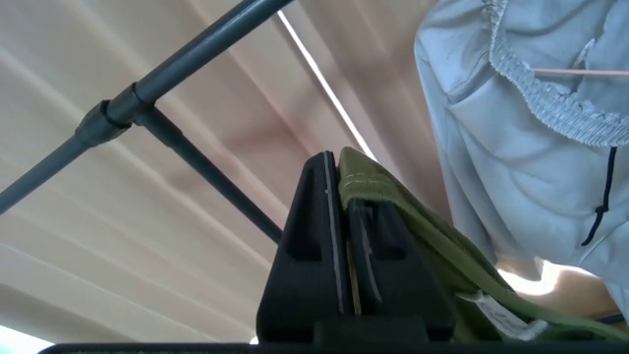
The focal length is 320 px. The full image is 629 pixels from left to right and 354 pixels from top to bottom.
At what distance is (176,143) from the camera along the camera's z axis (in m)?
0.364
